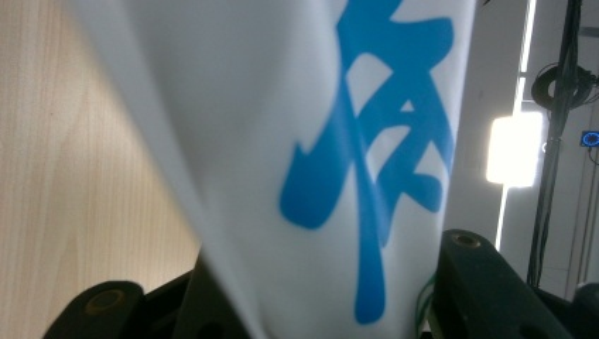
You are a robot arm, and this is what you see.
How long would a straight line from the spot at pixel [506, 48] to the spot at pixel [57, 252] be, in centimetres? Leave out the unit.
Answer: 223
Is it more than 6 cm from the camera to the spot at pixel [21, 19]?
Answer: Yes
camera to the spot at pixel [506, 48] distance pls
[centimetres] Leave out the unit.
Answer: 178
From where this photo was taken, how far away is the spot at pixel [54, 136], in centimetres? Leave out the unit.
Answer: 16
